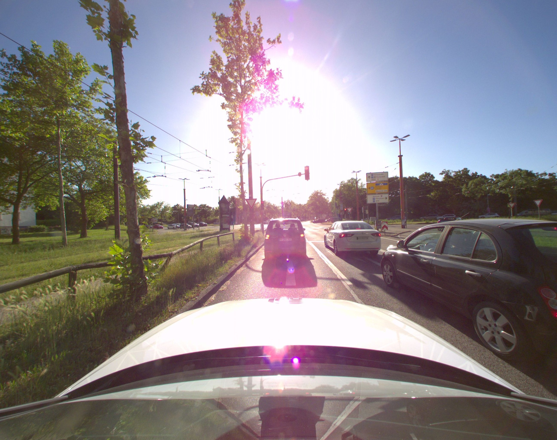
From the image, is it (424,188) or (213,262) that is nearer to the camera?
(213,262)

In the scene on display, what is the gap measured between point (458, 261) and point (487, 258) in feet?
1.07

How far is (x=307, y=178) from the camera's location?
17.0 metres

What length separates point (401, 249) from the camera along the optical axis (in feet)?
14.0

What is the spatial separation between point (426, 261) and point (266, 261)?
17.7 feet

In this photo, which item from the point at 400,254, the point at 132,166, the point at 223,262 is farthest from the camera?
the point at 223,262

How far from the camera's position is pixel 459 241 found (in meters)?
3.16

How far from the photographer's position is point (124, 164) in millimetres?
3585

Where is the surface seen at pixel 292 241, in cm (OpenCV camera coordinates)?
(39, 87, 808)

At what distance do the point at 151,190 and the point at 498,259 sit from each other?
121 feet

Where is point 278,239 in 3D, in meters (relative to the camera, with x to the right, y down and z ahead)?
(-0.13, 0.78, 7.75)

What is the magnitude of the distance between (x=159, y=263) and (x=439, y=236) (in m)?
5.05

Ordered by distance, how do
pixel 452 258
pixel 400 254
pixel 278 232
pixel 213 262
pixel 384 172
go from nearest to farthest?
pixel 452 258, pixel 400 254, pixel 213 262, pixel 278 232, pixel 384 172

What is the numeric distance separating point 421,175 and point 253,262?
7824cm

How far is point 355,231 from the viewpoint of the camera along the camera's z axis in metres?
8.17

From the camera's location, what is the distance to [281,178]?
17864mm

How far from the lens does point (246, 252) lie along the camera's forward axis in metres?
9.14

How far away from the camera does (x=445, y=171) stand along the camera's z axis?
207 ft

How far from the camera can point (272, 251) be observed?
8122 millimetres

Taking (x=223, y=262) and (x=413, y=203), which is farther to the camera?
(x=413, y=203)

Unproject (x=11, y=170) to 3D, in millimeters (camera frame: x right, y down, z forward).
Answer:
(-28664, -5065, 22067)

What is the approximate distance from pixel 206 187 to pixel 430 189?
204 feet

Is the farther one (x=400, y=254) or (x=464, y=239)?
(x=400, y=254)
